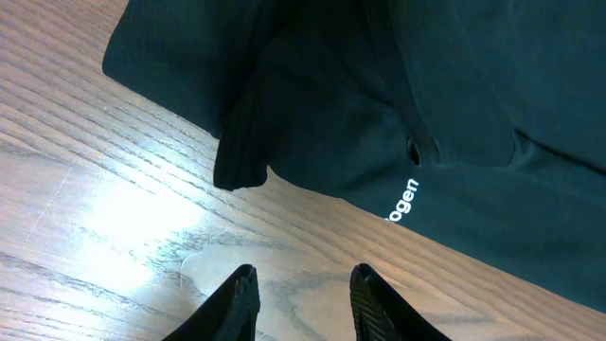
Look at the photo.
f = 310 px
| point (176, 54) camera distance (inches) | 6.6 |
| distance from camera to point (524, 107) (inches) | 9.4 |
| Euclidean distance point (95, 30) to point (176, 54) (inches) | 1.7 |
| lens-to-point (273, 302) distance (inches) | 9.0 |
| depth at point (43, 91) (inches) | 6.4 |
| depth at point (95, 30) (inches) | 6.3 |
